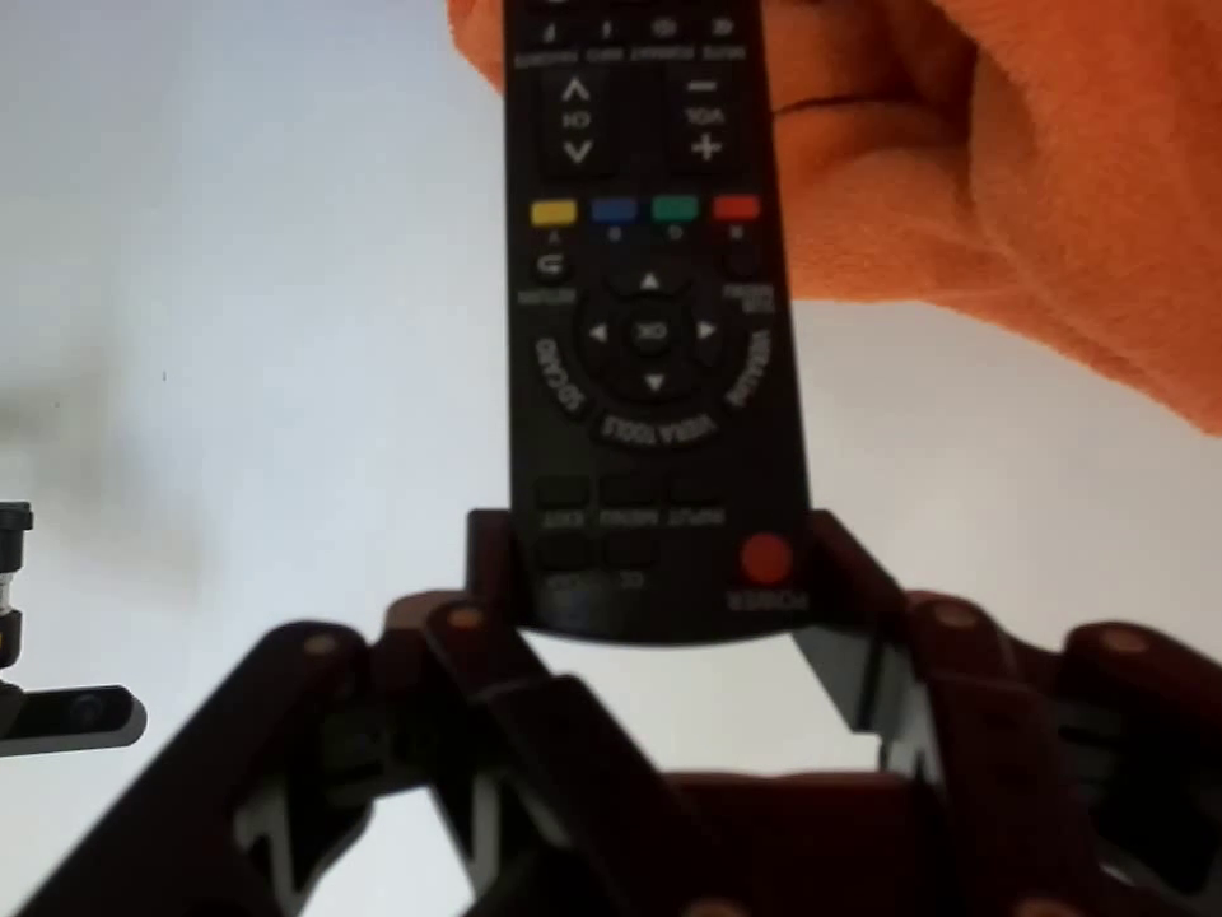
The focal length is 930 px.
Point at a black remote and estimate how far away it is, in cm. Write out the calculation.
Location: (654, 382)
Edge pixels: (508, 325), (789, 318)
Span in pixels = √((789 − 508)² + (325 − 318)²) = 281 px
Physical span ≈ 4.6 cm
Depth = focal length × physical span / span in pixels = 930 × 4.6 / 281 = 15.2 cm
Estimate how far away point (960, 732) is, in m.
0.093
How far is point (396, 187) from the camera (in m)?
0.562
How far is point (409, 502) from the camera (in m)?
0.590
